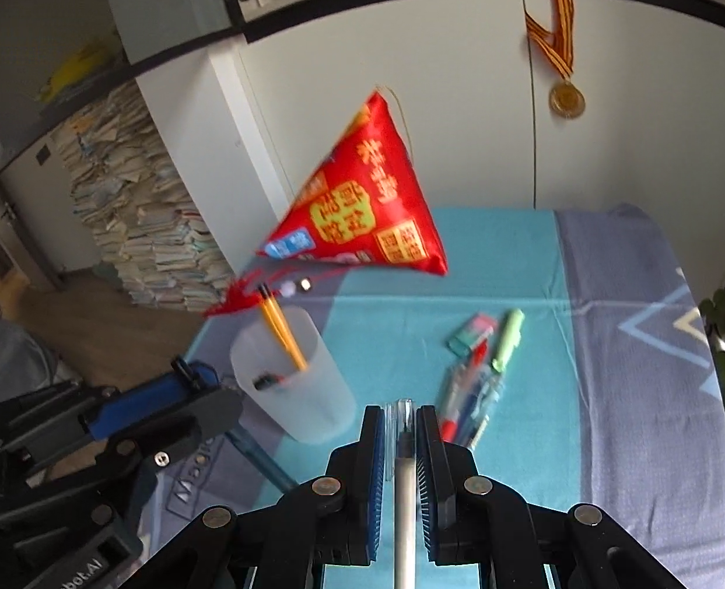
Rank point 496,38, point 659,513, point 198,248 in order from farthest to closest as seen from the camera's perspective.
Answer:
point 198,248, point 496,38, point 659,513

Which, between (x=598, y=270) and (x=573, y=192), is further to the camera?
(x=573, y=192)

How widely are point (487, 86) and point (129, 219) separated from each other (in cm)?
123.0

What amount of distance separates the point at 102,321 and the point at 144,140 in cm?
129.5

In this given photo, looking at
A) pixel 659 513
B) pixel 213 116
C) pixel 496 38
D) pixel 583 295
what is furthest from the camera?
pixel 213 116

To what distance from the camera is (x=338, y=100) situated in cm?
60.3

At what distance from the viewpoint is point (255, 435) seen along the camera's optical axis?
30.5 cm

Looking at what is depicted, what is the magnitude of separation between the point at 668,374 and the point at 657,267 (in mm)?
145

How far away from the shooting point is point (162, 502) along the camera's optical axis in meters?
0.268

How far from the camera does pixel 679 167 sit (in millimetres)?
440

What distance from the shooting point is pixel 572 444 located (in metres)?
0.221

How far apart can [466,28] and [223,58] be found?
1.448 feet

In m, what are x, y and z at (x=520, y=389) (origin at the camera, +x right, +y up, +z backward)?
(0.130, -0.078, -0.269)

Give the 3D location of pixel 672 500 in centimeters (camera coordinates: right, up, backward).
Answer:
(22.4, -14.8, -15.5)

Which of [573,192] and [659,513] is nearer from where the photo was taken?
[659,513]

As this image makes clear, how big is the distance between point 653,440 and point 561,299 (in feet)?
0.545

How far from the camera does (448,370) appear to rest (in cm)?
30.2

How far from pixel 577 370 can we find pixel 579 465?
3.39 inches

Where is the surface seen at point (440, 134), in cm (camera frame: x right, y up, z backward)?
(13.3, 29.2, -59.5)

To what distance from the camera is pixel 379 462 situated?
92 millimetres

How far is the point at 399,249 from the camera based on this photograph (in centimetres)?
37.3

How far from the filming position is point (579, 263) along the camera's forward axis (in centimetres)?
34.5

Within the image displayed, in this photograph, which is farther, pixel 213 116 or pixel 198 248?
pixel 198 248
